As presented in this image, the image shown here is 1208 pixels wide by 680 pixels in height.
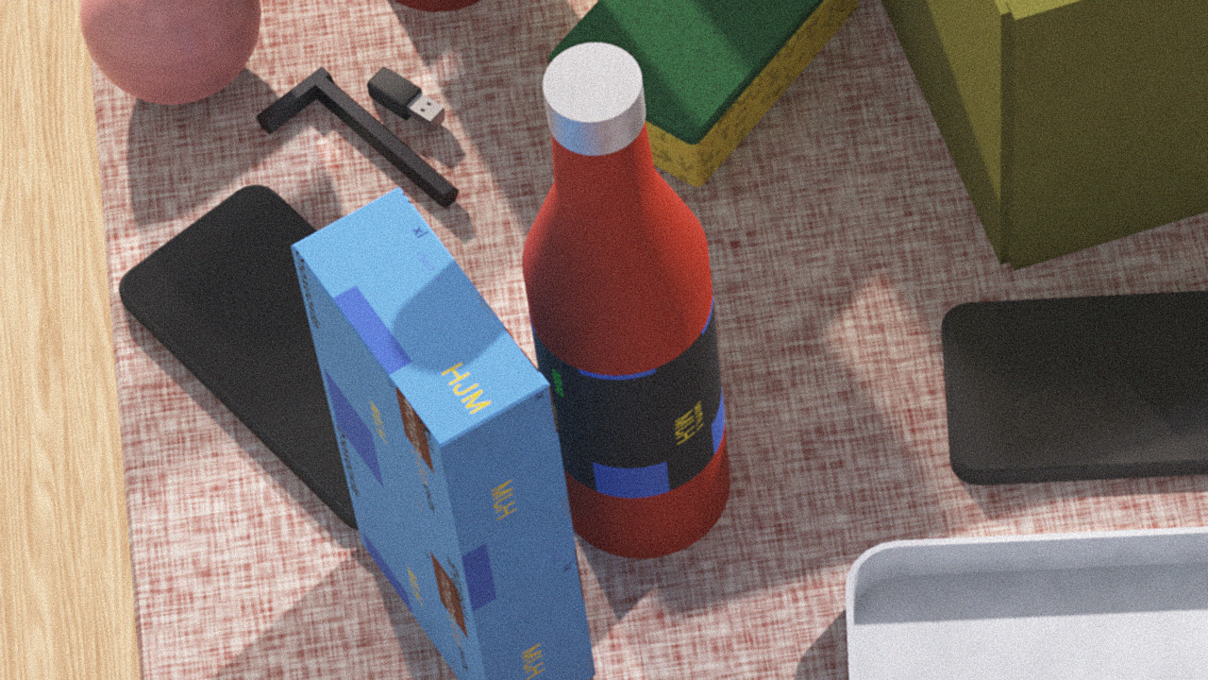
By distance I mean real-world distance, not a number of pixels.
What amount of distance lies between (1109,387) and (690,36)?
0.667ft

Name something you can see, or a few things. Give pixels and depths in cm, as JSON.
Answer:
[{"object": "bottle", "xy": [624, 320], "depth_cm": 133.5}, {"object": "box", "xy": [445, 447], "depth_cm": 127.2}]

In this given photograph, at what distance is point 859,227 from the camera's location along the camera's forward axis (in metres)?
1.523

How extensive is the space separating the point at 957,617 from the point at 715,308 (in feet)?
0.506

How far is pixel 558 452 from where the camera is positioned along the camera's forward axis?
51.60 inches

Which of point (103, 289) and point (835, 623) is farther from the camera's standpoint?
point (103, 289)

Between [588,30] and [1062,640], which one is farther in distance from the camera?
[588,30]

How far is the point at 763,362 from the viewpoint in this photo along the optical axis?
1494 mm

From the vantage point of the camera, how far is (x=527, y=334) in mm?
1508

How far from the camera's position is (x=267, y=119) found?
1.560 m

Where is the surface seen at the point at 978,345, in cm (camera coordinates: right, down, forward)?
(13.1, 0.2, 148.2)

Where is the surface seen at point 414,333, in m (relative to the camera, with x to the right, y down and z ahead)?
(-0.058, -0.002, 1.293)

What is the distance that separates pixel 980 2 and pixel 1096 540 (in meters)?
0.184

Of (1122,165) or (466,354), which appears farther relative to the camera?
(1122,165)

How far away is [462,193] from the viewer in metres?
1.545

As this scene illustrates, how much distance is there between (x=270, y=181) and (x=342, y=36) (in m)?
0.070

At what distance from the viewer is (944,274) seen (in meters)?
1.509

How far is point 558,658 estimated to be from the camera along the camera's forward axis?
1.406 meters
